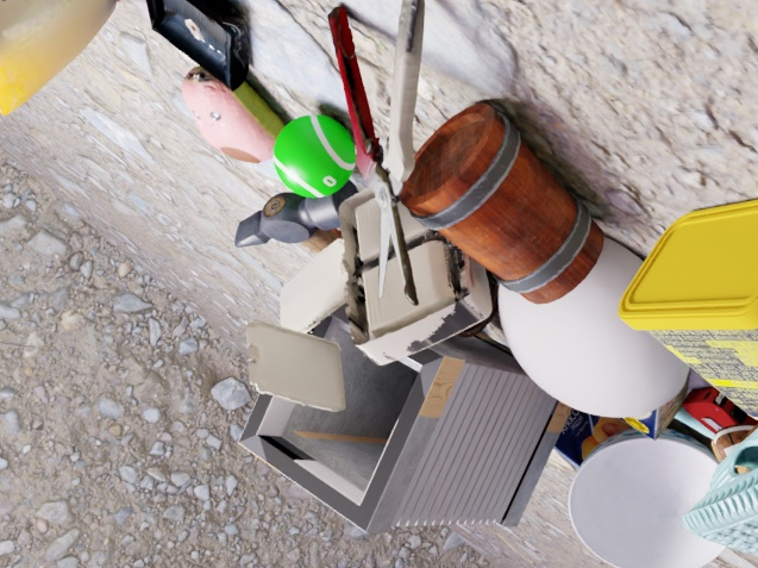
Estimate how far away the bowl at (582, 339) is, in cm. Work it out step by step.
Edge pixels: (604, 239), (676, 397)
Actual span ≈ 12.0 cm
Span in the image = sqrt((676 - 604)^2 + (397 - 239)^2) = 174 px
Focal length ≈ 1090 px
Distance = focal length * actual span / span in the image = 1090 * 12.0 / 174 = 75.2 cm
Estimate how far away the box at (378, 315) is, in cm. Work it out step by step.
Edge pixels: (401, 204), (262, 393)
Actual span ≈ 16.6 cm
Span in the image = sqrt((401 - 262)^2 + (393 - 204)^2) = 235 px
Distance = focal length * actual span / span in the image = 1090 * 16.6 / 235 = 77.0 cm
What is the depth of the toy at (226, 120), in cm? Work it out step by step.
Edge pixels: (181, 88), (284, 125)
Actual span ≈ 9.4 cm
Span in the image = sqrt((284 - 181)^2 + (125 - 88)^2) = 109 px
Distance = focal length * actual span / span in the image = 1090 * 9.4 / 109 = 94.0 cm
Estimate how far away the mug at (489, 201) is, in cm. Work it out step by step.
Edge pixels: (431, 135), (579, 283)
Actual span ≈ 13.3 cm
Span in the image = sqrt((579 - 431)^2 + (283 - 135)^2) = 209 px
Distance = focal length * actual span / span in the image = 1090 * 13.3 / 209 = 69.4 cm
